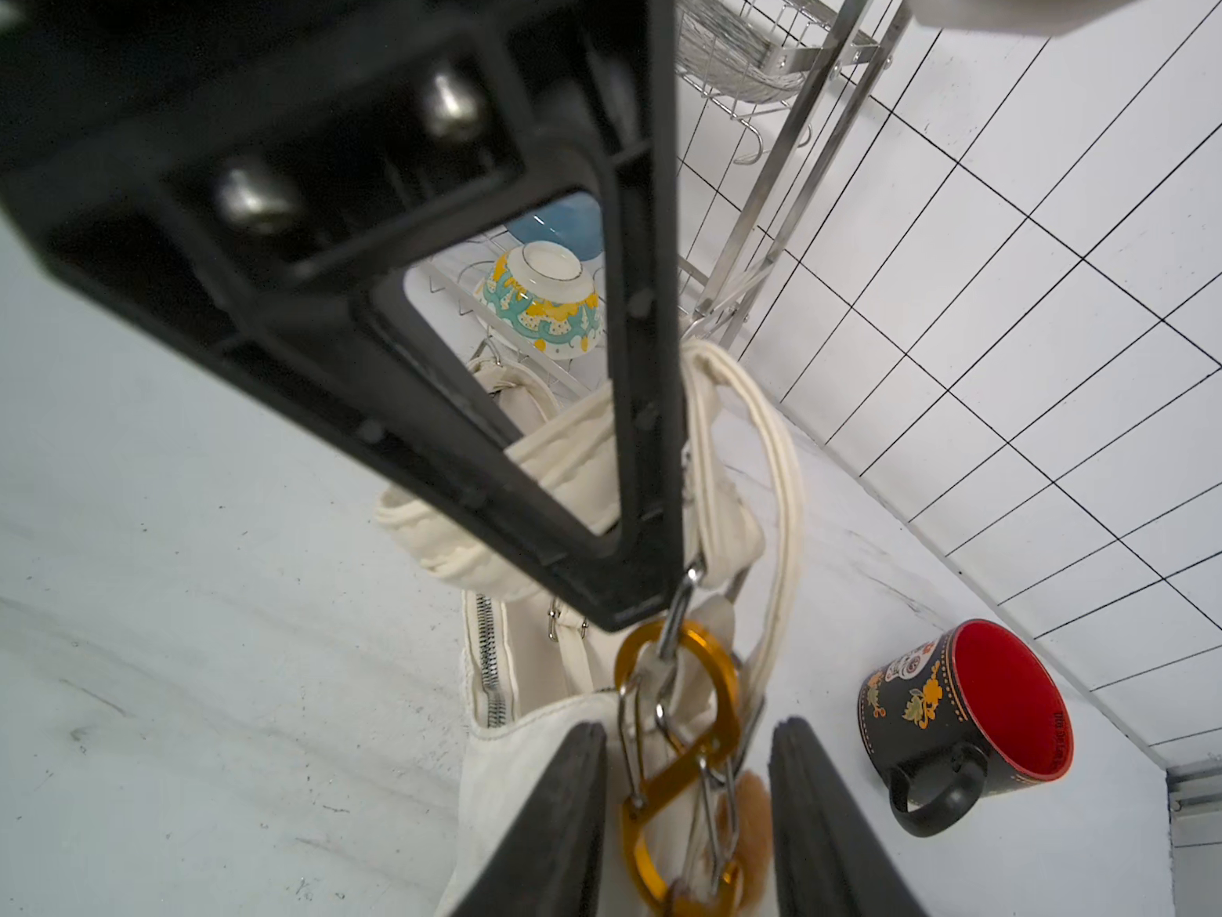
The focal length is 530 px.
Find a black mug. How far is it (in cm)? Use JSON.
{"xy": [963, 723], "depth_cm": 35.4}
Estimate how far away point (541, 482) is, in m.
0.085
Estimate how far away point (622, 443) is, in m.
0.076
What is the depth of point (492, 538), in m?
0.078
